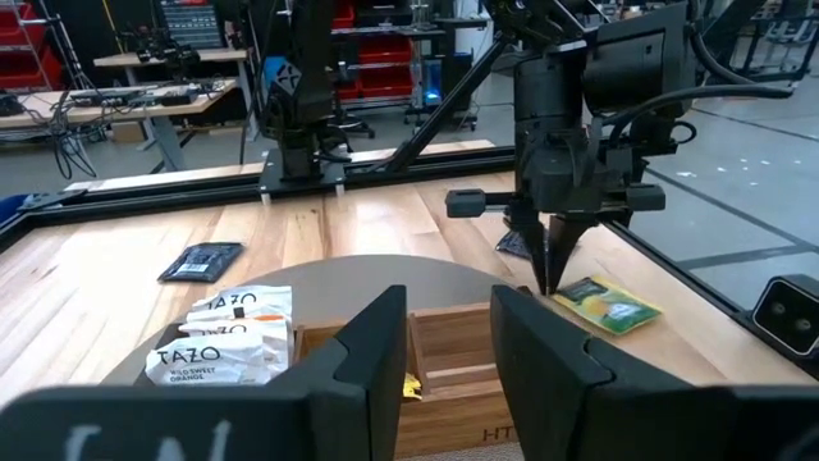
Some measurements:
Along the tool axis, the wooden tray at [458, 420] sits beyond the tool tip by 0.09 m.
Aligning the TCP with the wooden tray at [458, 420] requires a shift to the right.
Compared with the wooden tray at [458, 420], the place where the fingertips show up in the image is higher.
